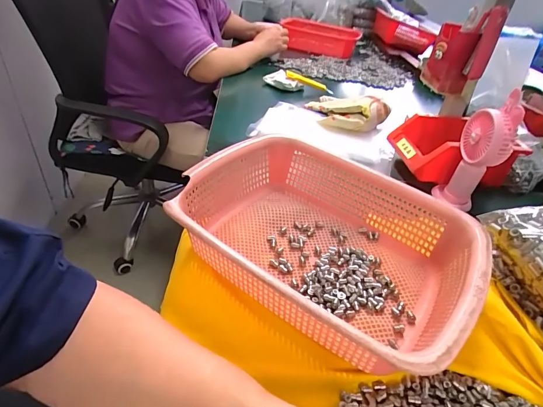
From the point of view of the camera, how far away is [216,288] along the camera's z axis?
1.164 feet

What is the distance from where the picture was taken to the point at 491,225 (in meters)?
0.39

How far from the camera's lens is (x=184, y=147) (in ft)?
3.29

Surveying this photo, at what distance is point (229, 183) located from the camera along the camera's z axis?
0.43m

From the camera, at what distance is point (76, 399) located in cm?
23.9

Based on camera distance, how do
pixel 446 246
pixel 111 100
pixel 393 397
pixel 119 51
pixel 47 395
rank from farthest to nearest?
pixel 111 100, pixel 119 51, pixel 446 246, pixel 393 397, pixel 47 395

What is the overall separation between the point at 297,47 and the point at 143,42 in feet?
1.69

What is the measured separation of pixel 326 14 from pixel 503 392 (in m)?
1.48

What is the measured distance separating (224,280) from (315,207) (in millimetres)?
168

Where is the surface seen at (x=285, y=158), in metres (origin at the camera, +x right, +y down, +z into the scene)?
(0.019, -0.061, 0.470)

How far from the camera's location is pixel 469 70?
21.71 inches

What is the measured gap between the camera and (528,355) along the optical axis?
0.32 m

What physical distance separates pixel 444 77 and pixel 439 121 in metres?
0.08

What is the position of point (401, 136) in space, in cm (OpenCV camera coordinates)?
(23.6, -12.1, 62.8)

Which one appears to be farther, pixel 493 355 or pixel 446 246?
pixel 446 246

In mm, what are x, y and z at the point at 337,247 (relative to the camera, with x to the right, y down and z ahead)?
(78, 52, 410)

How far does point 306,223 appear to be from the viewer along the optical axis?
0.44 metres

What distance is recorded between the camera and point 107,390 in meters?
0.23

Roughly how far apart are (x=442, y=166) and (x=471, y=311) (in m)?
0.32

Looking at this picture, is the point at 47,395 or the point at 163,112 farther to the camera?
the point at 163,112

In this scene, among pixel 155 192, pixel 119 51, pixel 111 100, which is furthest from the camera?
pixel 155 192

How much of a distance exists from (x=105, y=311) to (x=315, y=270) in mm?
212

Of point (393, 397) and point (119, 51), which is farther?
point (119, 51)
